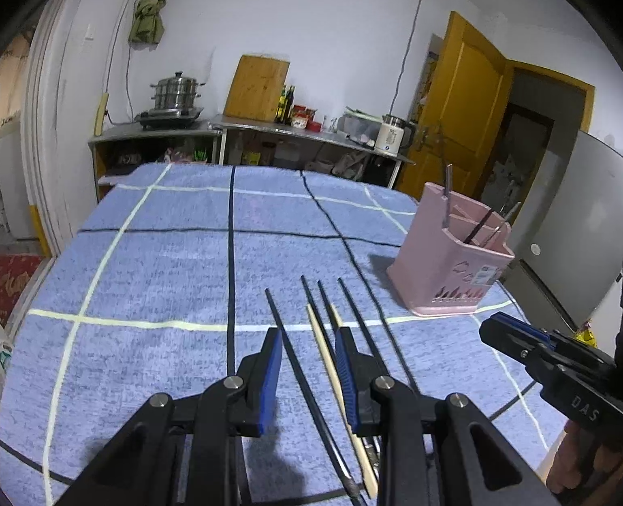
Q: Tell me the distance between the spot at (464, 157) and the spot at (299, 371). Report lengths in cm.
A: ~196.2 centimeters
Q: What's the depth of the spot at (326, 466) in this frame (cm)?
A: ~12.8 centimeters
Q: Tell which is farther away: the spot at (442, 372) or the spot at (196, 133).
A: the spot at (196, 133)
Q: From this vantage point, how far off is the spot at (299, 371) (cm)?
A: ~19.2 centimeters
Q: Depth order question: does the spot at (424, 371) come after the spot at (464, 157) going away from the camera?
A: no
